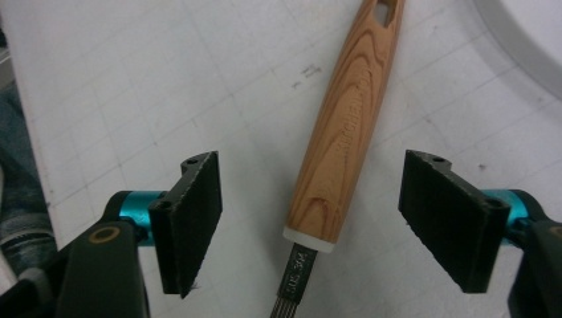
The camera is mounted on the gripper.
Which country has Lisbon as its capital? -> Lisbon is the capital of Portugal.
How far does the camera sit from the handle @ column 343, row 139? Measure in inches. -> ~4.3 inches.
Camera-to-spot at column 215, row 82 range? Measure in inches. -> ~5.8 inches.
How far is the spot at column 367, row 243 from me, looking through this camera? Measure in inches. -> ~4.5 inches.
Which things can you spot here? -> I can see a wood-grain-handled utensil, two black gripper fingers with teal parts, a white surface with grid lines, part of a rounded white object and some dark blue fabric.
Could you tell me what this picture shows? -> A utensil with a wood-grain handle lies on a white surface marked with grid lines, between the two black fingers of a gripper.
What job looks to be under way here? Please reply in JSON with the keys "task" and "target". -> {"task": "positioning the open gripper around an item, probably to pick it up", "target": "utensil with a wood-grain handle"}
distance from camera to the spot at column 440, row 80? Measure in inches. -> ~4.7 inches.
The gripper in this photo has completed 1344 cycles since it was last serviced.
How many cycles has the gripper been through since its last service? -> It has completed 1344 cycles since its last service.
